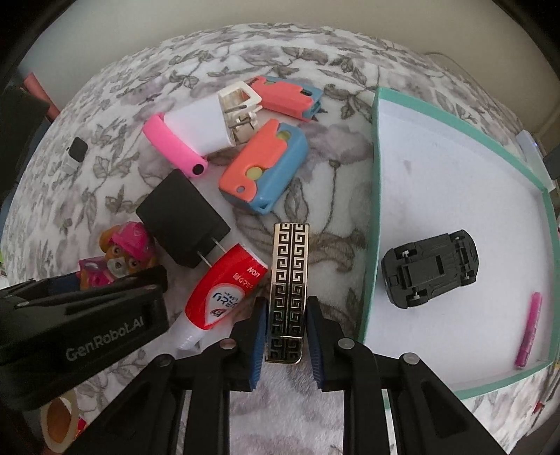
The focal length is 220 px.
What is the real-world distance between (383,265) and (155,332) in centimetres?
11.3

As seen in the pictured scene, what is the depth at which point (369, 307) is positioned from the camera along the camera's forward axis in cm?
9.2

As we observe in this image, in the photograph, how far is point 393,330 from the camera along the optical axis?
11.4cm

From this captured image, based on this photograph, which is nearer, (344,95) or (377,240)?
(377,240)

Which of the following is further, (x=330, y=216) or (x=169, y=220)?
(x=330, y=216)

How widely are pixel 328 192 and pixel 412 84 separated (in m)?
0.22

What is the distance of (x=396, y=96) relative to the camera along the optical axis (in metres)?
0.14

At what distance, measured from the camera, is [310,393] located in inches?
4.31

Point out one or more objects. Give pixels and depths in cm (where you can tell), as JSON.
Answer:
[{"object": "pink stick", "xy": [528, 329]}, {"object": "teal-rimmed white tray", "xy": [376, 174], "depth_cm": 12.0}, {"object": "red glue tube", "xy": [224, 286], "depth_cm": 10.7}, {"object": "black-and-gold patterned lighter", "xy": [288, 280], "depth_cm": 11.6}, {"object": "tape roll", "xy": [58, 420]}, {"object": "upturned black toy car", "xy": [428, 267], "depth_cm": 9.7}]

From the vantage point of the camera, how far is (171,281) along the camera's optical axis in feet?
0.43

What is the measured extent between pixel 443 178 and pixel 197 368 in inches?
8.23

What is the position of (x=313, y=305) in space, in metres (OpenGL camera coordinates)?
(0.015, -0.030, -0.107)

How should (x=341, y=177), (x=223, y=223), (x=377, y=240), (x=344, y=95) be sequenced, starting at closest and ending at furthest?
1. (x=377, y=240)
2. (x=223, y=223)
3. (x=341, y=177)
4. (x=344, y=95)

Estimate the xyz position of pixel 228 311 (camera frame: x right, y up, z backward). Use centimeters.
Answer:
(-3.1, -3.7, -11.5)

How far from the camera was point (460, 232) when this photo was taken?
10.2 cm

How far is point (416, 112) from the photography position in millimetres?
143

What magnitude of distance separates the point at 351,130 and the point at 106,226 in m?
0.23

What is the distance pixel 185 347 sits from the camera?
11.2cm
